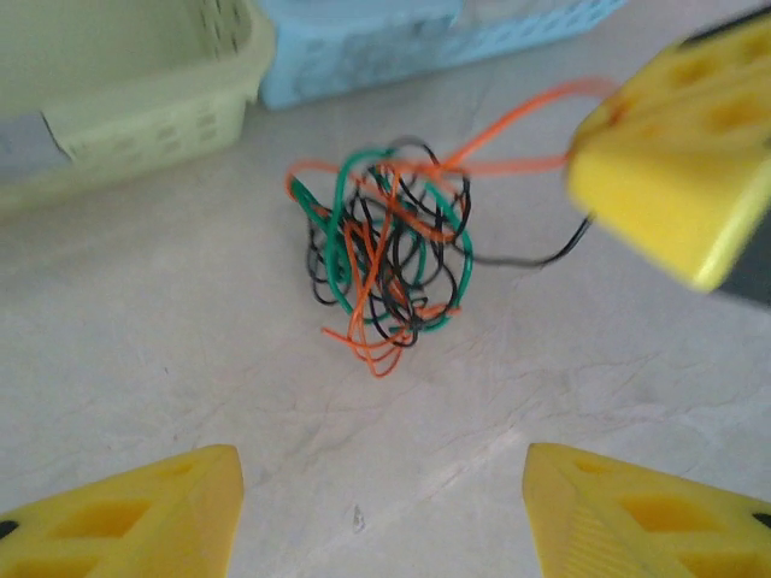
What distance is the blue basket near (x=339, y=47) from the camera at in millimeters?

169mm or so.

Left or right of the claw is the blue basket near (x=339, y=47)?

For the blue basket near (x=339, y=47), it's left.

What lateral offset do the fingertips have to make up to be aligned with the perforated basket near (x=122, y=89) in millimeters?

Roughly 68mm to the left for the perforated basket near (x=122, y=89).

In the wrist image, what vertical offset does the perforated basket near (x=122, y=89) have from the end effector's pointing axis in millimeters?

That's 66mm up, gripper frame.

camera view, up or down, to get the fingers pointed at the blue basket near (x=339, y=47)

Move the hand up.

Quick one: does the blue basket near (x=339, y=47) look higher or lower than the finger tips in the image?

In the image, the blue basket near (x=339, y=47) appears higher than the finger tips.

